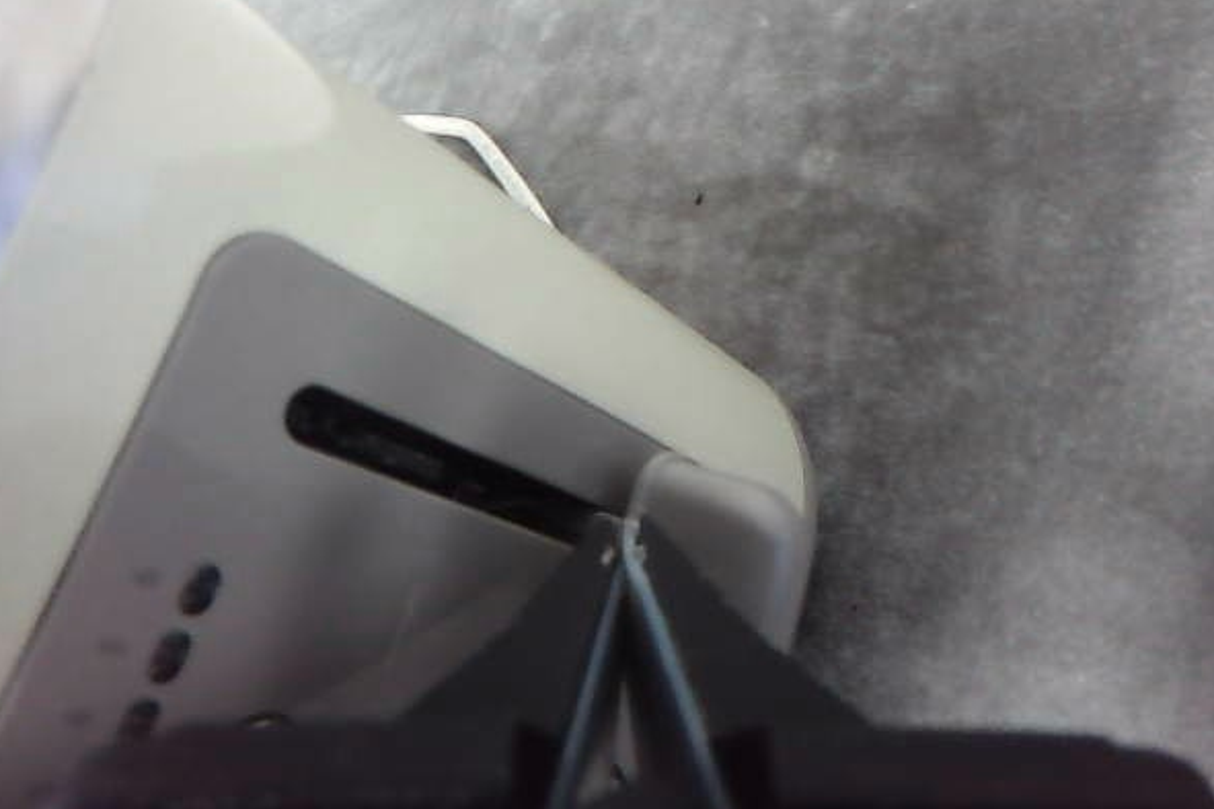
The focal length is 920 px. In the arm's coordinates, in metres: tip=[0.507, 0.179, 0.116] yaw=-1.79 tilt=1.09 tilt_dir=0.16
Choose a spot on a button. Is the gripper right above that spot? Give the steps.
Button: at (724, 530)
Going straight down, the gripper lands at: (893, 732)
Gap right in the image ≈ -0.004 m
Gap up in the image ≈ 0.023 m
Image right, in the arm's axes = (cos(yaw), sin(yaw)) = (cos(-1.79), sin(-1.79)) = (-0.217, -0.976)
Image up, in the arm's axes = (-sin(yaw), cos(yaw)) = (0.976, -0.217)
Move = gap right × image right + gap up × image up = -0.004 × (-0.217, -0.976) + 0.023 × (0.976, -0.217) = (0.023, -0.001) m
Target = tip + move = (0.507, 0.179) + (0.023, -0.001) = (0.530, 0.178) m
Distance to move = √(0.023² + (-0.001)²) = 0.023 m
Lined up (within 0.02 m)? 0.023 ≥ 0.02, so no
